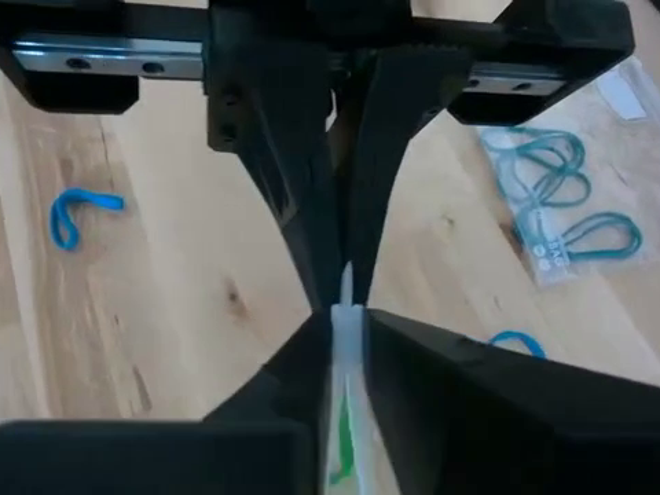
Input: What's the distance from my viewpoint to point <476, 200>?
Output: 31.2 cm
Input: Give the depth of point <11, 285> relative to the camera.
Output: 27.0 cm
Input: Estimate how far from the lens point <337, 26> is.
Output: 12.4 cm
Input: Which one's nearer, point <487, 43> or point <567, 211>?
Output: point <487, 43>
